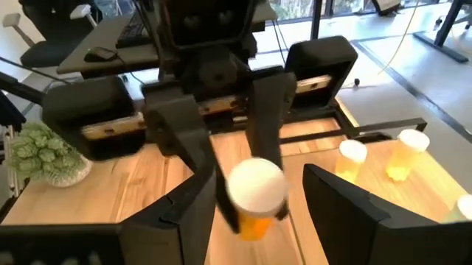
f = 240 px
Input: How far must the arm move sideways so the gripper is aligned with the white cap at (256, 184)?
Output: 0.3 centimetres left.
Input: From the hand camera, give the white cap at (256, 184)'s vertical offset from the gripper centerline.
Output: 0.5 centimetres down.
